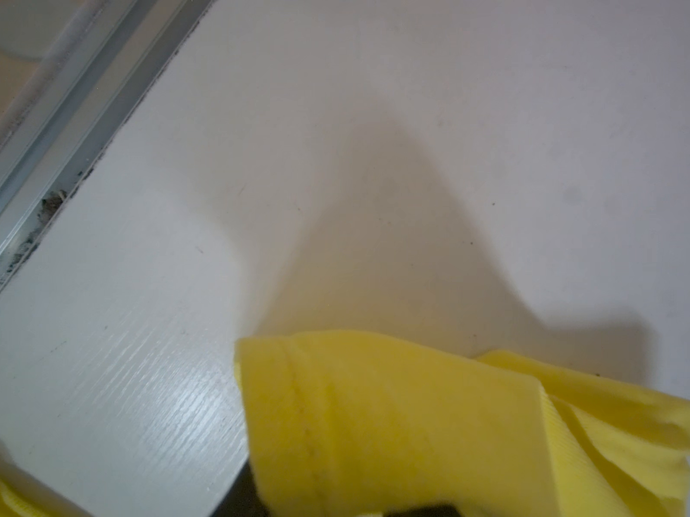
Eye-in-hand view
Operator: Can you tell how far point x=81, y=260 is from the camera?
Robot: 12.5 cm
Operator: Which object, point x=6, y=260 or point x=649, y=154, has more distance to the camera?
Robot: Point x=649, y=154
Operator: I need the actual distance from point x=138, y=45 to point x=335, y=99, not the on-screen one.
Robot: 9.6 cm
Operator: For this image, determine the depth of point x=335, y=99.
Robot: 13.3 cm
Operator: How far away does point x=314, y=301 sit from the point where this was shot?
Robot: 13.9 cm
